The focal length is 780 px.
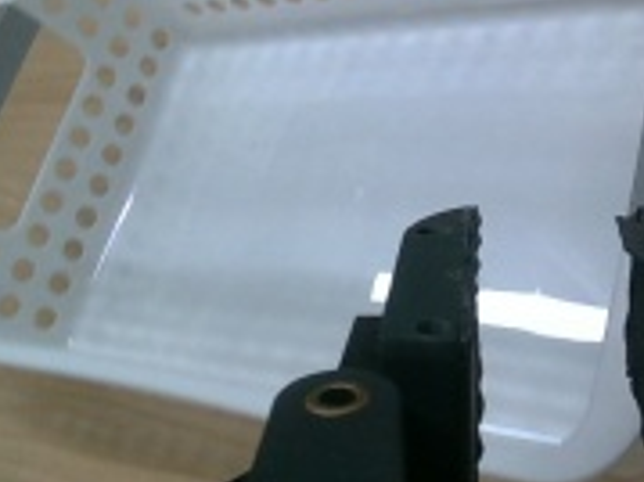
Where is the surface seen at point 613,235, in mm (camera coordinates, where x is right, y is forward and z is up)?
(84, 214, 1)

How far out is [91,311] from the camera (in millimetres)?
339

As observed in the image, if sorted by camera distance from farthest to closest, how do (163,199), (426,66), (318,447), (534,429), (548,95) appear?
(163,199)
(426,66)
(548,95)
(534,429)
(318,447)

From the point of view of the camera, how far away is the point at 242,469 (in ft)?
0.864

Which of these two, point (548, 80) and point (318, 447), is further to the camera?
point (548, 80)

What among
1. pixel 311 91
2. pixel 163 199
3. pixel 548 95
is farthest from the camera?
pixel 163 199

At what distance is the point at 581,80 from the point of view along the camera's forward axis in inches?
9.45

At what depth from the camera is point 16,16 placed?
315mm

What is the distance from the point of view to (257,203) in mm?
307

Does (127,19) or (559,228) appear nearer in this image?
(559,228)

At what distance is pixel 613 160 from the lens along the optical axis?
0.223m

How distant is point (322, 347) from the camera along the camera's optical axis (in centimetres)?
26.2

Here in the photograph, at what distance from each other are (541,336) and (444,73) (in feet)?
0.352

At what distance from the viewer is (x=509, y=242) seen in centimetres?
23.4

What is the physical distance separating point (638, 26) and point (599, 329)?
0.100 meters

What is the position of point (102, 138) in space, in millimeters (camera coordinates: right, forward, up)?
(-86, 341, 42)

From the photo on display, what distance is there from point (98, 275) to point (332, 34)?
5.41 inches

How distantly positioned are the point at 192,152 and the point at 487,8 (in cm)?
13.7

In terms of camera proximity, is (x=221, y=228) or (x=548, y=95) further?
(x=221, y=228)

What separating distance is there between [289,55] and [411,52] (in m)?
0.061

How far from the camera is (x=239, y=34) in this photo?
1.167 ft

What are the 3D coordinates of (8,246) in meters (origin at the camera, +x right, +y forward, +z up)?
(-0.111, 0.315, -0.002)

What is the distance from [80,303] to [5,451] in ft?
0.204
